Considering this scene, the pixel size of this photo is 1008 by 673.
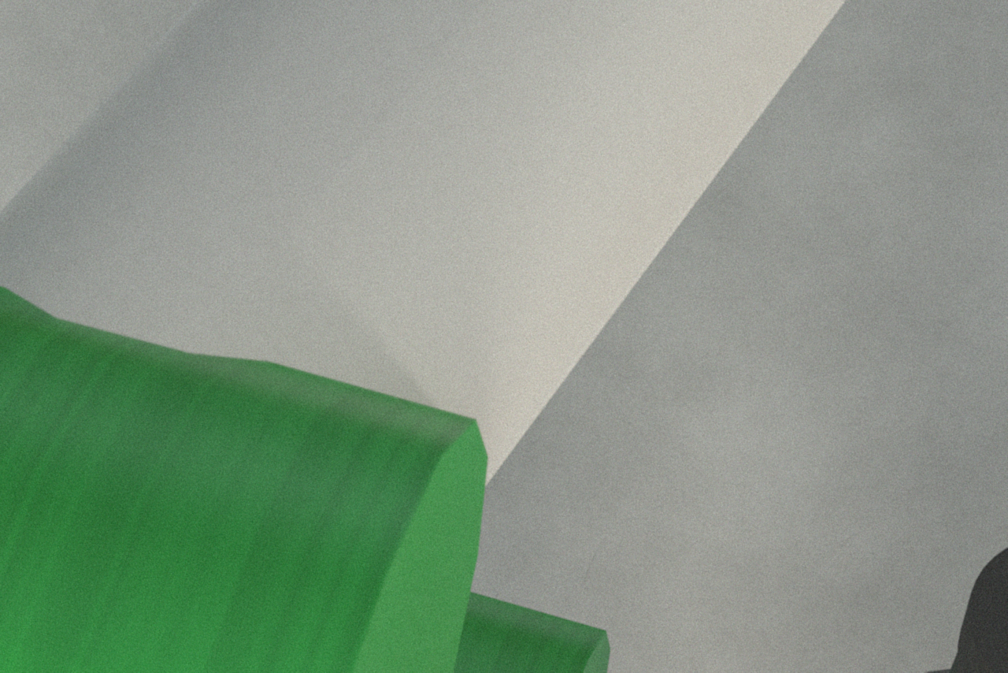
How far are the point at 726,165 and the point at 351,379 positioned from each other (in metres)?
0.542

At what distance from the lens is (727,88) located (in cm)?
57.5

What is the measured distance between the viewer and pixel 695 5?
56.6 centimetres

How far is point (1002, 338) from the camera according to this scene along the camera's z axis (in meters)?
1.015

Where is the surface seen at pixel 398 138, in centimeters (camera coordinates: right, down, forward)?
(-1.4, -2.7, 52.4)

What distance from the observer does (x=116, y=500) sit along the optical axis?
1.510 feet

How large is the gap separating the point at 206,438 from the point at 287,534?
0.063 feet

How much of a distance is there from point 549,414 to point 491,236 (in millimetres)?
478

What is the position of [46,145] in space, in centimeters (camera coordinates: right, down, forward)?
(-12.4, -5.2, 104.1)

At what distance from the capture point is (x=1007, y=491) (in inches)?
39.18

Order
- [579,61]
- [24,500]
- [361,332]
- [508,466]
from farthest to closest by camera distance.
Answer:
[508,466], [579,61], [361,332], [24,500]

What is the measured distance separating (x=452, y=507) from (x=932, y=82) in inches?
22.69

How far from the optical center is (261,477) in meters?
0.466

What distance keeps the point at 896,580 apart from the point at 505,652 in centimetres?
26.2

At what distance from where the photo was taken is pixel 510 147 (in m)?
0.533

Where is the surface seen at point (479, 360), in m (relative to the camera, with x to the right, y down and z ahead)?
(-0.003, 0.003, 0.525)

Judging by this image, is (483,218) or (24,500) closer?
(24,500)

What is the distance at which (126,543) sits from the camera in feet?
1.502

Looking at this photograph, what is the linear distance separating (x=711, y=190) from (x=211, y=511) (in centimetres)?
58.5

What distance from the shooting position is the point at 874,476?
0.997 meters

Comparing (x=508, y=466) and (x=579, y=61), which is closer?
(x=579, y=61)

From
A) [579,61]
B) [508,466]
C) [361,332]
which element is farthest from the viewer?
[508,466]
